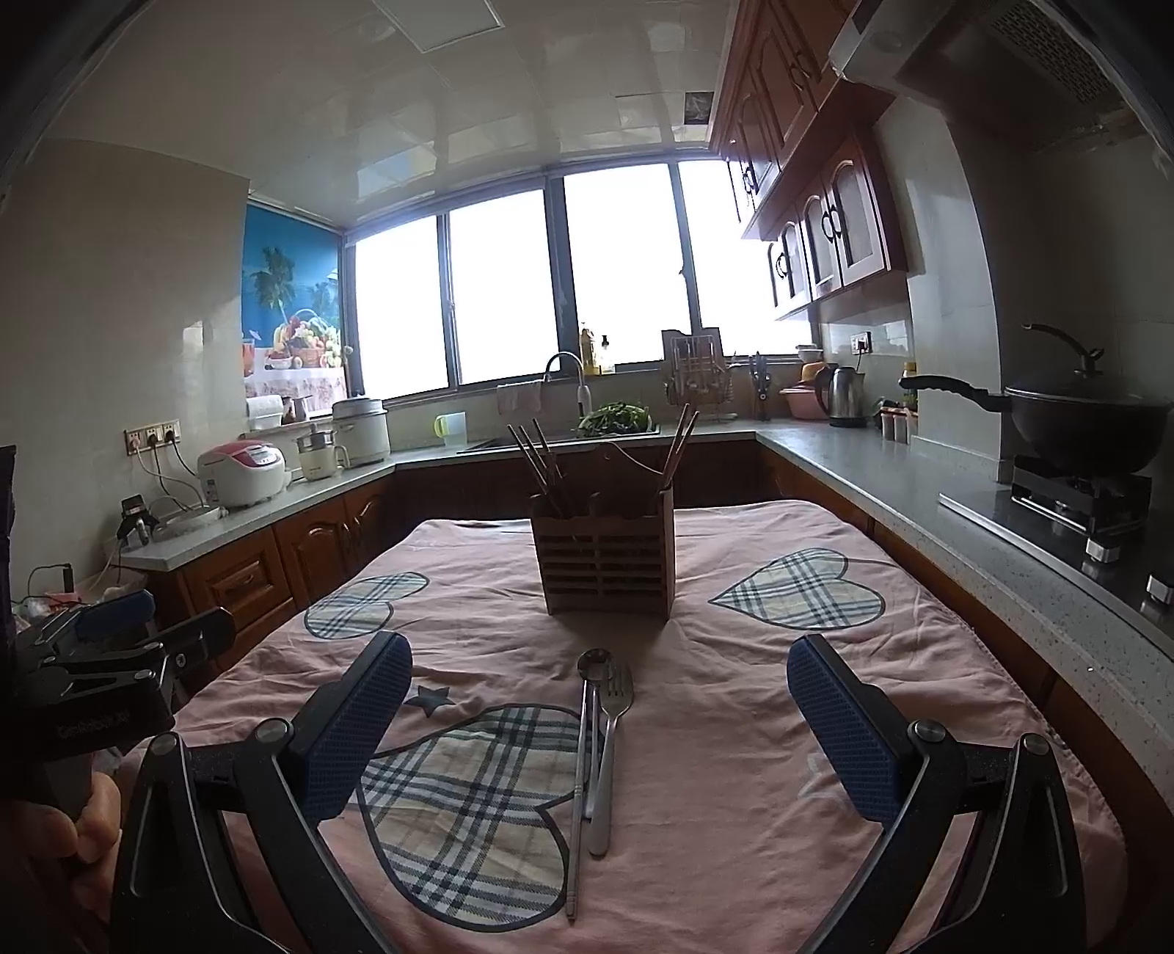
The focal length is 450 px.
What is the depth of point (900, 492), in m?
0.63
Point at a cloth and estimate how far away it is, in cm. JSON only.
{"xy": [739, 836], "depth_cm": 20.0}
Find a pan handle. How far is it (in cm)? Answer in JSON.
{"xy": [923, 382], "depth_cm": 55.8}
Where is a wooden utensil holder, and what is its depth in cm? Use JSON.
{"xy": [596, 564], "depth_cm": 48.3}
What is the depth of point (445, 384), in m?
2.41
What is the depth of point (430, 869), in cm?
18.8
